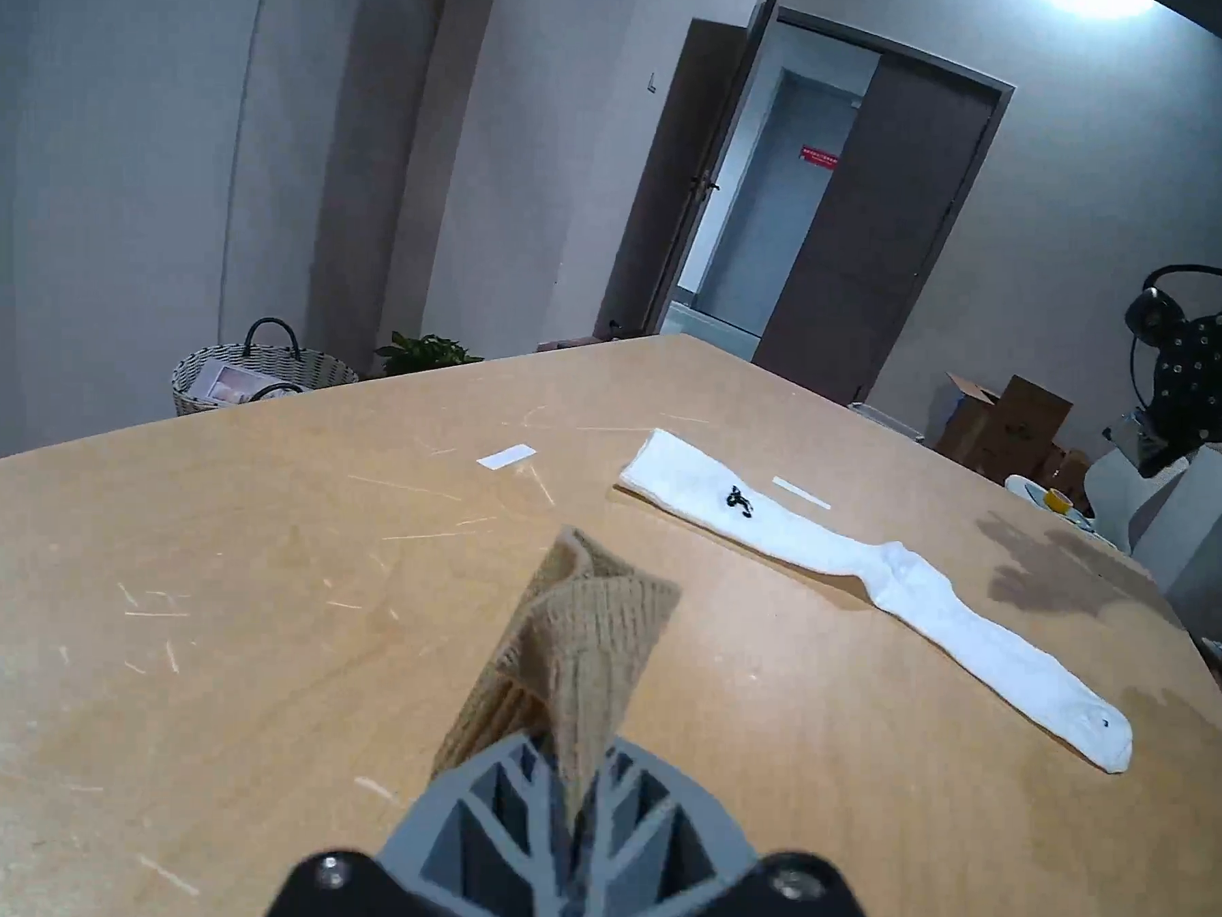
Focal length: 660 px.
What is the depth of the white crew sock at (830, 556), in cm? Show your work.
Physical size ≈ 29.6 cm
Edges: (643, 446), (1131, 733)
Apparent size = sqrt((1131 - 643)^2 + (733 - 446)^2) = 566 px
Distance = focal length * physical size / apparent size = 660 * 29.6 / 566 = 34.5 cm
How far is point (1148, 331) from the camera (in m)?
0.38
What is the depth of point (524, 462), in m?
0.36
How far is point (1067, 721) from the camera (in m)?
0.30
